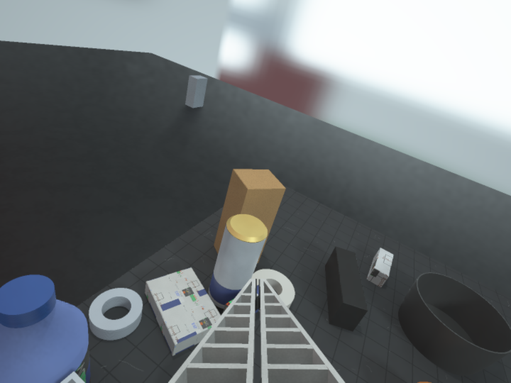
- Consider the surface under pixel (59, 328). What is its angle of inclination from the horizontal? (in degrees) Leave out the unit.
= 60
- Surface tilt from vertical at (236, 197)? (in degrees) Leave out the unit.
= 0
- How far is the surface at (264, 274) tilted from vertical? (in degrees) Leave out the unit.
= 90
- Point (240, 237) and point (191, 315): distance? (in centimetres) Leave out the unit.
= 12
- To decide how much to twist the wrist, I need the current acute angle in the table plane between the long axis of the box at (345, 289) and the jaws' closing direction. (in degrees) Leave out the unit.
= 81
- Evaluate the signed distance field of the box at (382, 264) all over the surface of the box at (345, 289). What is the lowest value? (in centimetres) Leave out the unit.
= 4
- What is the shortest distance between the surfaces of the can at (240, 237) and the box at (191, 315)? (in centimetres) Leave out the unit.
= 1
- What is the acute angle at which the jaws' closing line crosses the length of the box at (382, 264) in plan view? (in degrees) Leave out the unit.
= 60
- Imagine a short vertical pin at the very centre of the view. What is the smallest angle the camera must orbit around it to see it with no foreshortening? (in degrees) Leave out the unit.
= 29
